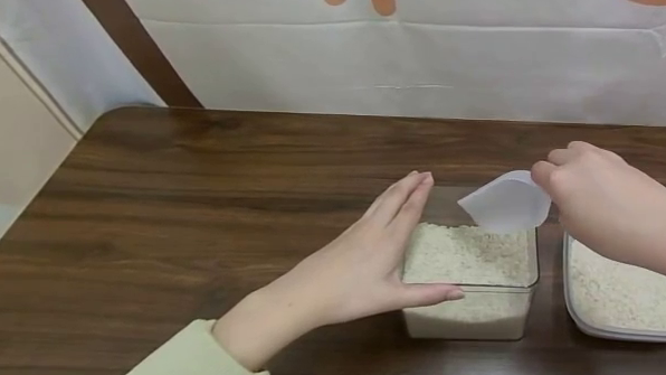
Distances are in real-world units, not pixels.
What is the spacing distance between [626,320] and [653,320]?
2.5cm

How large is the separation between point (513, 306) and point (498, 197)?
0.337 feet

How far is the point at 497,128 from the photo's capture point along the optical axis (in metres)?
0.643

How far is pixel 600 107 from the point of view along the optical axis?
594mm

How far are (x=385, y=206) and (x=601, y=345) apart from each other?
247 mm

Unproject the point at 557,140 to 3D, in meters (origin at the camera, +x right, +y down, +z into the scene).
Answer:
(0.271, -0.060, 0.623)

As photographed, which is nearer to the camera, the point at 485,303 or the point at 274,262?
the point at 485,303

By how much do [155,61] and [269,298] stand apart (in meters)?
0.398

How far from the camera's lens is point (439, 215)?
51.3cm

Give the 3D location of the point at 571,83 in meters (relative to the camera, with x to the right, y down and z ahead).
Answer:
(0.268, -0.130, 0.570)

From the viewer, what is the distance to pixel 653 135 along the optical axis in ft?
1.972

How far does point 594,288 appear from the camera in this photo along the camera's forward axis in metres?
0.472

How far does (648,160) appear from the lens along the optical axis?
0.565 meters

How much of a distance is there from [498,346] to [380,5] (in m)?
0.379

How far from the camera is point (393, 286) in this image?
1.294ft

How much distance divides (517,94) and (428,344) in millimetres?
320

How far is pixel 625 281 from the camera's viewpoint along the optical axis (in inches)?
18.38

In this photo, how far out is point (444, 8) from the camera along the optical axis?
51.8 centimetres

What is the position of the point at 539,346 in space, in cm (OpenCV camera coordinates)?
(18.2, 16.1, 47.6)
